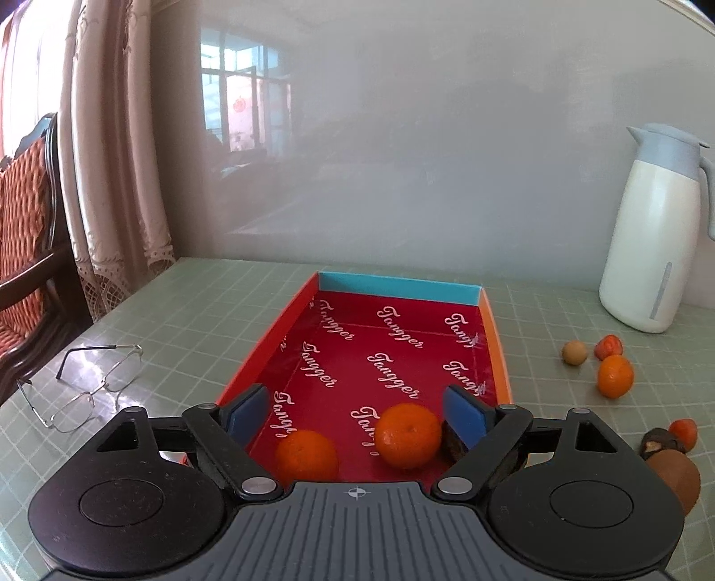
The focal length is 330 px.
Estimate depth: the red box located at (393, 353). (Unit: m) 0.307
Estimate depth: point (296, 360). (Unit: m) 0.291
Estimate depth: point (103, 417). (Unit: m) 0.220
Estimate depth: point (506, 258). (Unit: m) 0.457
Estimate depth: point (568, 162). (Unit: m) 0.366
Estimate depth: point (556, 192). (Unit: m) 0.391
